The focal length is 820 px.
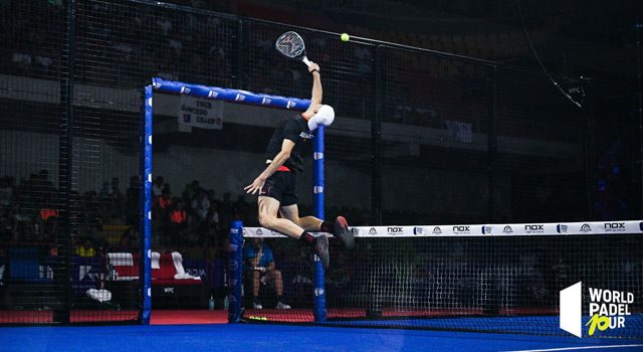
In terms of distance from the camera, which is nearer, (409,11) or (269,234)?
(269,234)

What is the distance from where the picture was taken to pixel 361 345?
26.6 feet

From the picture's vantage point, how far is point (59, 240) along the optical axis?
10867 mm

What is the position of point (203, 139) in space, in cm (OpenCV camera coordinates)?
(-334, -104, 2316)

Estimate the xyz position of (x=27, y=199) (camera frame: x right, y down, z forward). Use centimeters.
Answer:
(-612, 49, 1703)

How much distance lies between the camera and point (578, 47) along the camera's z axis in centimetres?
2344

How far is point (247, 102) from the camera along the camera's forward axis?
12.2 m

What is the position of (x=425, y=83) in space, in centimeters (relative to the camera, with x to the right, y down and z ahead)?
(249, -220, 1958)

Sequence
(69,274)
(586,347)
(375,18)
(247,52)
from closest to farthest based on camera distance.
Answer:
(586,347), (69,274), (247,52), (375,18)

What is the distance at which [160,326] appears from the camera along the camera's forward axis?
11008 millimetres

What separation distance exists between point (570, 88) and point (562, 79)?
0.93 feet

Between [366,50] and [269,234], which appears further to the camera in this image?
[366,50]

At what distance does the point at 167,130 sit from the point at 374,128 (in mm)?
9247

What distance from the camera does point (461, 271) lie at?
1617 centimetres

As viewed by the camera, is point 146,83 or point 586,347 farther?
point 146,83

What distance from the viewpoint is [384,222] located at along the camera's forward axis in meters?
19.6

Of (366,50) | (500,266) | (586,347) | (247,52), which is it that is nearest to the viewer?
(586,347)

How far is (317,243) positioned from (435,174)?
15.4 metres

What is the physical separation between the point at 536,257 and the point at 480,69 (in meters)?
8.81

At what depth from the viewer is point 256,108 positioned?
21.5 m

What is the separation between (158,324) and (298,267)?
5091 mm

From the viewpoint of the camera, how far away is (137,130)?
20125 mm

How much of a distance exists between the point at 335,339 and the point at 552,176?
10.1 m
